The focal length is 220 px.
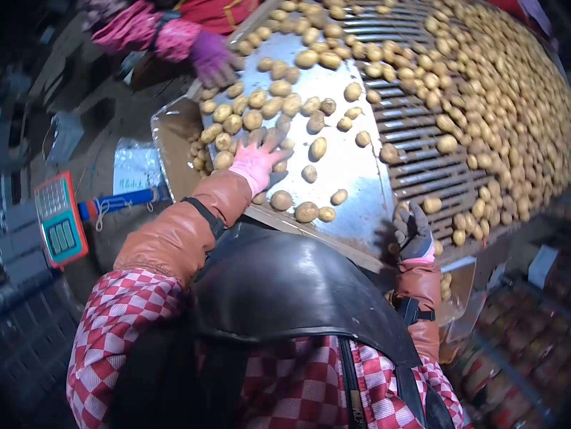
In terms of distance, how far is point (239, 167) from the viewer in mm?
448

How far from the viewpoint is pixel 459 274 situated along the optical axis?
0.62 metres

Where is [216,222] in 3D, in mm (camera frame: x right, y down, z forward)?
(-124, 15, 381)

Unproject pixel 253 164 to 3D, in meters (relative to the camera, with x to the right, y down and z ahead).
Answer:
(-0.067, -0.105, 0.452)

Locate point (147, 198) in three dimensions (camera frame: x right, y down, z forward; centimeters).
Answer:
(-63.4, -7.3, 86.6)

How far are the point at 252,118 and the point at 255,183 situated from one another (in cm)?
17.1

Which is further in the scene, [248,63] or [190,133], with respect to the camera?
[190,133]

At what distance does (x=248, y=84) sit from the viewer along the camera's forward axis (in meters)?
0.50

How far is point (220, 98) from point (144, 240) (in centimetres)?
42.5

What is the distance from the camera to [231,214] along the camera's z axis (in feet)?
1.30

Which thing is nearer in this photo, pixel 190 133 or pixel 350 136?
pixel 350 136

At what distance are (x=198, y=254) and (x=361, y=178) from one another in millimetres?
426

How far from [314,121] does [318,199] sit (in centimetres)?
19.3

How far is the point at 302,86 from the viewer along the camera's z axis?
503mm

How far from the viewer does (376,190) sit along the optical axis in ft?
1.78

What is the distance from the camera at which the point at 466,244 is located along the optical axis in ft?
1.71

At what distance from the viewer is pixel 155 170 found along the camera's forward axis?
1.07 m

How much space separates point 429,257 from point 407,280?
69mm

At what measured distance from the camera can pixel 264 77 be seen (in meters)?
0.49

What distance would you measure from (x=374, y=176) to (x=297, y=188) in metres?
0.20
